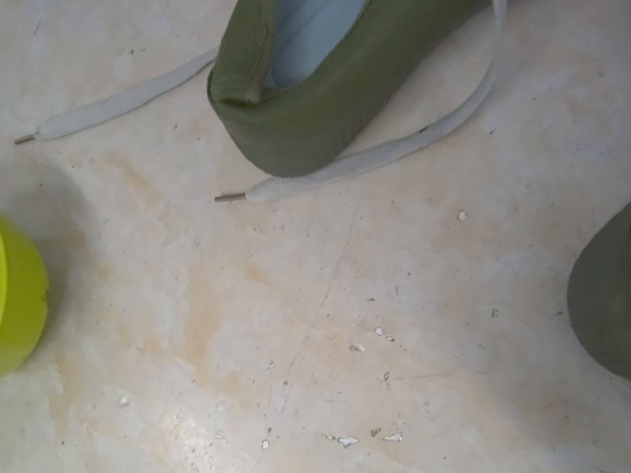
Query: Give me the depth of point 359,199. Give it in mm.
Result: 231 millimetres.
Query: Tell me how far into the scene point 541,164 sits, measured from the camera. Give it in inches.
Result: 8.5 inches.
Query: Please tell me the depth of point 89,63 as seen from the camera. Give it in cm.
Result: 29.3 centimetres.
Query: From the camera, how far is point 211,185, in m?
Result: 0.253 metres.
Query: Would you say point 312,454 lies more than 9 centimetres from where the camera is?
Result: Yes.
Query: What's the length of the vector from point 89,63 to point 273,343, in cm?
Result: 21.1 centimetres.
